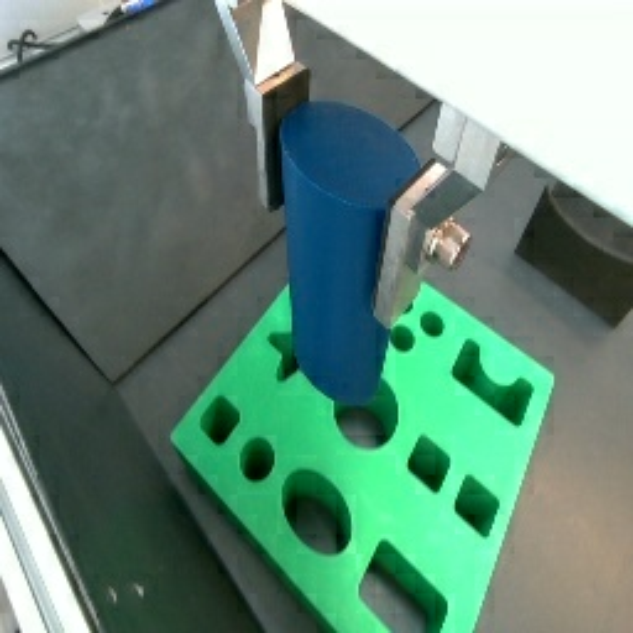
- From where this photo was taken, how far away is the spot at <399, 471>? No need to be exact.
- ~0.29 m
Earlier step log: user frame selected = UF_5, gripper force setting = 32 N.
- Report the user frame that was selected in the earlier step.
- The user frame selected was UF_5.
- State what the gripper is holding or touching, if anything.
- The gripper is holding a dark blue peg with an oval cross-section.
- Which is more close to camera, the spot at <33, 369> or the spot at <218, 416>?
- The spot at <33, 369>
- Is the camera closer to the spot at <70, 199> than to the peg @ <335, 260>? Yes or no?
- No
- For this photo, is the spot at <604, 597> or the spot at <129, 555> closer to the camera?
- The spot at <129, 555>
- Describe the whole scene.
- Two metal gripper fingers hold a dark blue oval peg upright over a bright green board cut with round, oval, square, star and other shaped holes. The board rests on a dark grey surface, and a dark block with a curved cutout lies off to the right. Part of a large white surface covers the upper right of the view.
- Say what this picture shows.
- A gripper holds a blue oval peg above a green board with holes of various shapes.
